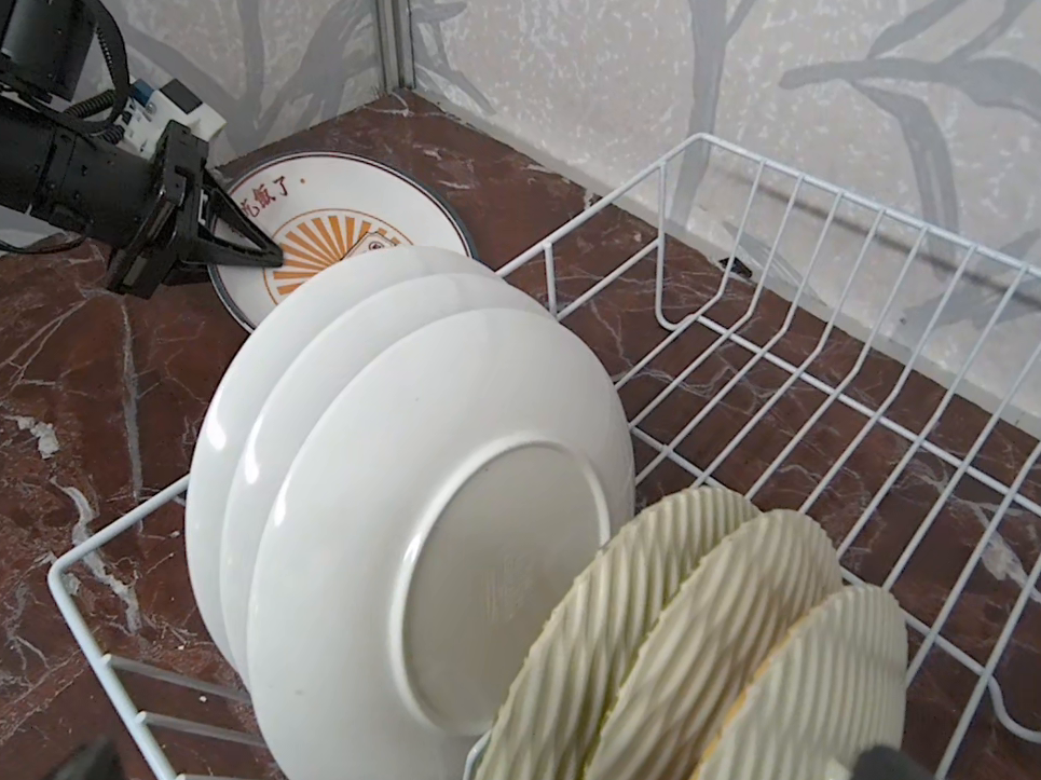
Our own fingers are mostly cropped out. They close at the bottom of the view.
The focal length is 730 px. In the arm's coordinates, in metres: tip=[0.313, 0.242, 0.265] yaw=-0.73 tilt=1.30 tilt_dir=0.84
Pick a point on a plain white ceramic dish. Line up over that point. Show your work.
Plain white ceramic dish: pixel (454, 497)
Going straight down, the gripper lands: below the image
Offset right in the image ≈ -0.011 m
Offset up in the image ≈ 0.125 m
Image right, in the arm's axes = (cos(yaw), sin(yaw)) = (cos(-0.73), sin(-0.73)) = (0.745, -0.667)
Image up, in the arm's axes = (-sin(yaw), cos(yaw)) = (0.667, 0.745)
Move = offset right × image right + offset up × image up = -0.011 × (0.745, -0.667) + 0.125 × (0.667, 0.745) = (0.075, 0.100) m
Target = tip + move = (0.313, 0.242) + (0.075, 0.100) = (0.388, 0.342) m
Length of the move = √(0.075² + 0.100²) = 0.125 m
Already lined up (within 0.02 m)? 0.125 ≥ 0.02, so no
